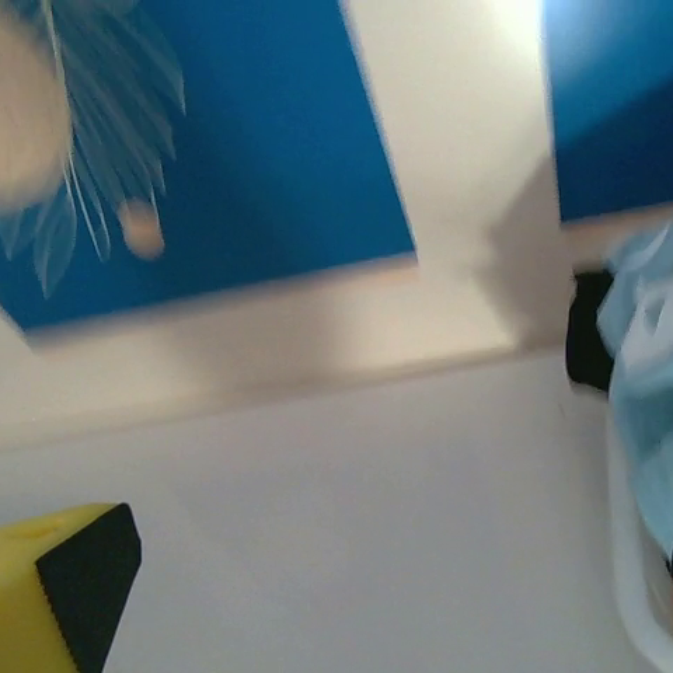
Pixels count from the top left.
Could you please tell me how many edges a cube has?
A cube has twelve edges.

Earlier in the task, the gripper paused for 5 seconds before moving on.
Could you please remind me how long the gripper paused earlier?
The gripper paused for 5 seconds.

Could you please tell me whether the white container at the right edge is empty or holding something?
Holding something

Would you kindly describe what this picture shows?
A tilted close-up shows a pale surface below blue panels with a cream frame, with wispy feather-like shapes at the upper left, a white container with light blue material at the right, and black-padded gripper fingers at the edges, one of them partly yellow.

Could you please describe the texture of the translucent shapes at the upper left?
They look feathery, with thin, wispy strands.

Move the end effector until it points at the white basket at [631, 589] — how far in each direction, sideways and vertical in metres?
right: 0.112 m; down: 0.159 m

